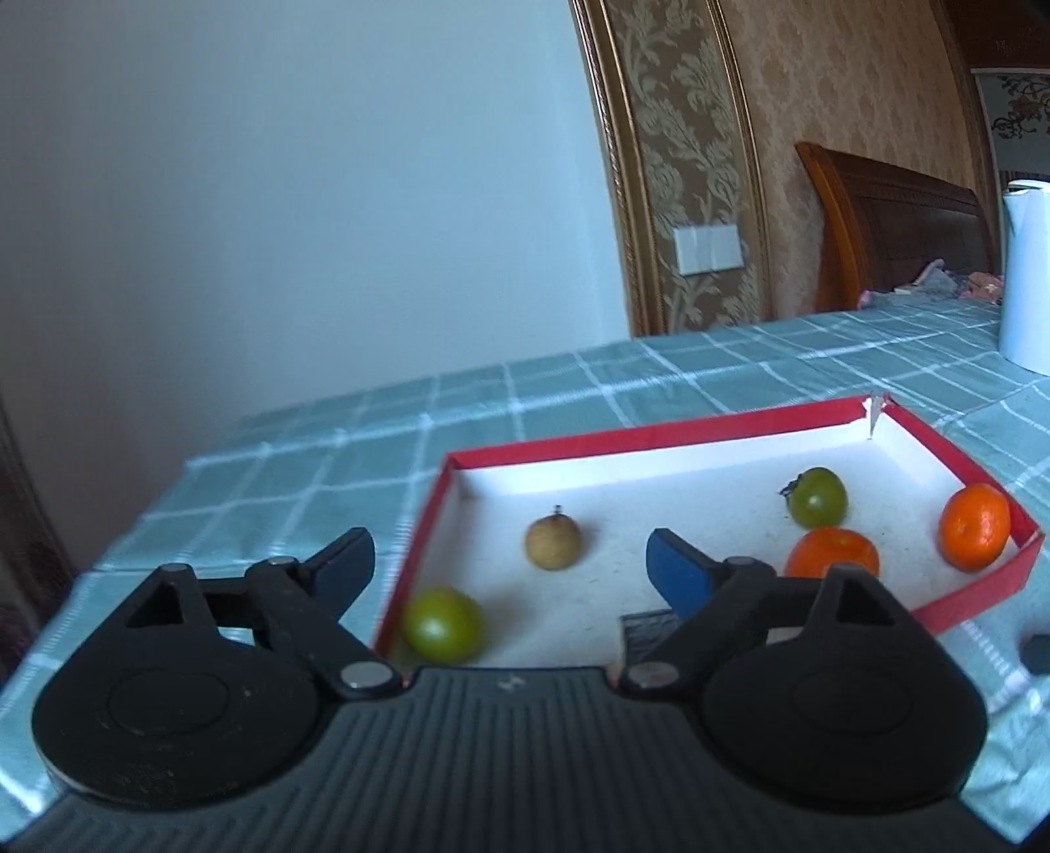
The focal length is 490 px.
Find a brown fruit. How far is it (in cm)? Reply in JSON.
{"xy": [552, 540], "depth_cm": 23.5}
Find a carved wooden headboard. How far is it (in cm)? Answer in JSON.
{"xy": [891, 220], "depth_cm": 103.0}
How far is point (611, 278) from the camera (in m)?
0.85
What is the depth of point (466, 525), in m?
0.30
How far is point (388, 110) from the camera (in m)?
0.69
